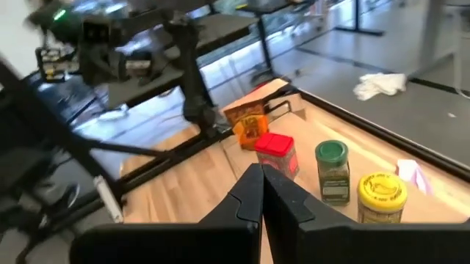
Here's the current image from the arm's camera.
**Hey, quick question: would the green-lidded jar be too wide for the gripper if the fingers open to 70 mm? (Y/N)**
N.

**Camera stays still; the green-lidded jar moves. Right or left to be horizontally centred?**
Left.

